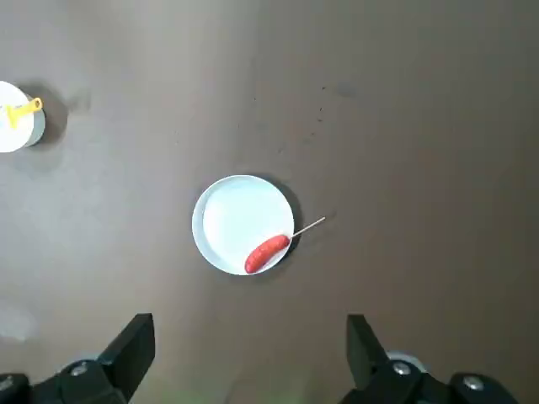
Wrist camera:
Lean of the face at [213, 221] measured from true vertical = 88°
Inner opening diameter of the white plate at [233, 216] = 6.7 in
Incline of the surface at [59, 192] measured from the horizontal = 0°
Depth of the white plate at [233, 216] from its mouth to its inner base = 0.5 in
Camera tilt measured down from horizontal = 83°
